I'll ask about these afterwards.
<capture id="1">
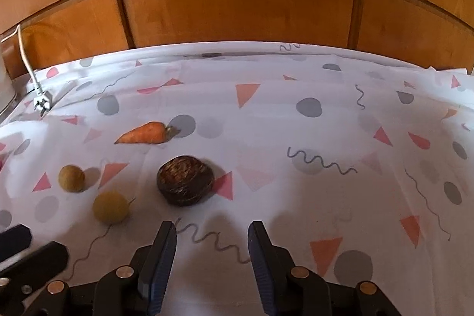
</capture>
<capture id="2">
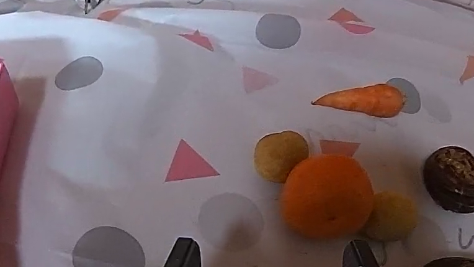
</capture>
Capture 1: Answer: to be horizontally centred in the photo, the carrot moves right.
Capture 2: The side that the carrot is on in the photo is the right.
